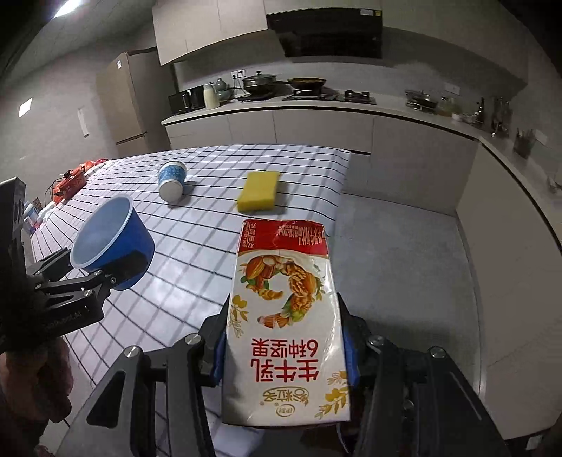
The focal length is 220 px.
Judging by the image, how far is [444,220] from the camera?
1.455 m

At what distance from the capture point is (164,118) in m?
1.896

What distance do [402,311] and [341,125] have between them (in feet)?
4.225

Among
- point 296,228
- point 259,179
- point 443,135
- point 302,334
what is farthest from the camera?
point 443,135

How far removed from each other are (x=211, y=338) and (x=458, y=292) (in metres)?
1.506

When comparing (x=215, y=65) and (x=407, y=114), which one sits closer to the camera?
(x=407, y=114)

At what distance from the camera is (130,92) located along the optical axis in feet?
4.421

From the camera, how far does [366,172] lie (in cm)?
155.5

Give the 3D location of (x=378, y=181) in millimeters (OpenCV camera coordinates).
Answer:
(766, -492, 1572)

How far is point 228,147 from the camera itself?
59.0 centimetres

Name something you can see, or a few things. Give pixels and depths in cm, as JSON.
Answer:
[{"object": "milk carton", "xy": [284, 316], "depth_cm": 9.4}]

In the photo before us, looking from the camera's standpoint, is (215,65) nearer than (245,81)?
No

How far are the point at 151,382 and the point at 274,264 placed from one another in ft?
0.265

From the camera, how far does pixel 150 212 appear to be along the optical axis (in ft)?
1.300

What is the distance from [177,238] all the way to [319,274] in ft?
0.957

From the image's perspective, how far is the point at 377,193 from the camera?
164.8 cm

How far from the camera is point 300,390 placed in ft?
0.233

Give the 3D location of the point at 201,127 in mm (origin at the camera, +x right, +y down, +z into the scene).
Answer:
(-775, -1092, 1734)
